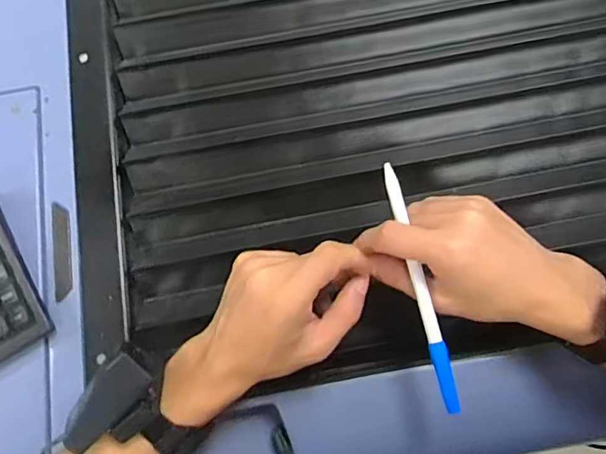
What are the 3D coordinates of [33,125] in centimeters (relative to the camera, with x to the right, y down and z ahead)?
(-24.7, -9.3, 47.2)

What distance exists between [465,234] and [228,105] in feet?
0.908

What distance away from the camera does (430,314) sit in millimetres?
327

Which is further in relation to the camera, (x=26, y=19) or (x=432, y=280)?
(x=26, y=19)

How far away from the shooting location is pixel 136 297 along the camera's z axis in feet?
1.406

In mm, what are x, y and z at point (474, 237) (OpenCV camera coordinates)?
(107, 7, 304)

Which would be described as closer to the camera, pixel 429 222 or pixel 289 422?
pixel 429 222

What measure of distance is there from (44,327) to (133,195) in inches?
5.09

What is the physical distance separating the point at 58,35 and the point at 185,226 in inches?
8.92

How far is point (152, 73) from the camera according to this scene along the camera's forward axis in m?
0.482

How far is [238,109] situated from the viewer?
0.481 meters

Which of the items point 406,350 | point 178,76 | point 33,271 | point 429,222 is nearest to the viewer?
point 429,222

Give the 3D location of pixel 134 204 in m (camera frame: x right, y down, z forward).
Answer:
(-0.149, -0.020, 0.448)

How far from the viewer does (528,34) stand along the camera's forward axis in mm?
454

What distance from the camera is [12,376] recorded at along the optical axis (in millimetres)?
411

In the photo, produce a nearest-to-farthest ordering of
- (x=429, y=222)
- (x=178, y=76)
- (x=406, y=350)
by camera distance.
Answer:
(x=429, y=222)
(x=406, y=350)
(x=178, y=76)

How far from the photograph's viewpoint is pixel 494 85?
455 millimetres

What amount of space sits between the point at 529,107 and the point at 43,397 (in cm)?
48.2

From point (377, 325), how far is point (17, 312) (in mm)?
285

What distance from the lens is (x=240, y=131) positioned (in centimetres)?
47.3

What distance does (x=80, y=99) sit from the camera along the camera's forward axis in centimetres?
47.1

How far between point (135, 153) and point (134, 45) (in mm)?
112

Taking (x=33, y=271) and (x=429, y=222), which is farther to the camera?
(x=33, y=271)
